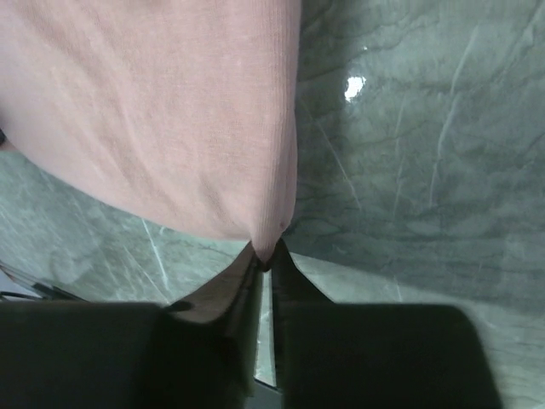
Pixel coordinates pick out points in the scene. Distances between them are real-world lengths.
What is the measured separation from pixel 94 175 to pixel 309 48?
0.139 metres

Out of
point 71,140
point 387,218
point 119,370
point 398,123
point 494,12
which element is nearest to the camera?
point 119,370

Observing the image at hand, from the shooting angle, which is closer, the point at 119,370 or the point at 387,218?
the point at 119,370

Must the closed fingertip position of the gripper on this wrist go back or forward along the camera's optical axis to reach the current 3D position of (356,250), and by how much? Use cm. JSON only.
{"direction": "back", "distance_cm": 1.9}

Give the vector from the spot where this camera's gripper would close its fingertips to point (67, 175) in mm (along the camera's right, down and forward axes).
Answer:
(-119, -35, 45)

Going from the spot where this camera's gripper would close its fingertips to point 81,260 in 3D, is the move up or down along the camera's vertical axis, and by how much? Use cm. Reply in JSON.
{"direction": "down", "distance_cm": 4.1}

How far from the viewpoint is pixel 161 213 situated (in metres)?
0.166

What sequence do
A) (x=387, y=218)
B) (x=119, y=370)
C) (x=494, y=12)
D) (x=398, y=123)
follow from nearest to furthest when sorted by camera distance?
(x=119, y=370), (x=494, y=12), (x=398, y=123), (x=387, y=218)

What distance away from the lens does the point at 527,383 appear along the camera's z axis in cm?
12.8

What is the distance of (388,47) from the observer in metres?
0.081

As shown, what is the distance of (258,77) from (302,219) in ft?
0.197

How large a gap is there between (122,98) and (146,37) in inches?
1.25

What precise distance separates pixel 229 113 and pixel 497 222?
0.283ft

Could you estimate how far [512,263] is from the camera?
3.93 inches

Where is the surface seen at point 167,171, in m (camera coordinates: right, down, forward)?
(-0.047, -0.013, 0.141)

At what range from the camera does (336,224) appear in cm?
12.7

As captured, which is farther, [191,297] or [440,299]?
[440,299]

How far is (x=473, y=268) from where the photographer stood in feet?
0.353

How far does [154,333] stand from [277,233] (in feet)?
0.321

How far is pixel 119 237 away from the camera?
0.817 feet

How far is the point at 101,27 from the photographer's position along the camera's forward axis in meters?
0.110

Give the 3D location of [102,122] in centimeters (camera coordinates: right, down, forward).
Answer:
(-7.6, -3.5, 14.2)

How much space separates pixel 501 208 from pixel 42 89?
0.188 metres

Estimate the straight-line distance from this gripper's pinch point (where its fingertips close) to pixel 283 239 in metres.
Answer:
0.007

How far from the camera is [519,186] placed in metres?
0.085

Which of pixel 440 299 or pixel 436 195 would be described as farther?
pixel 440 299

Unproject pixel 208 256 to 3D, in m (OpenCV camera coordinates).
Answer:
(-0.042, 0.032, 0.196)
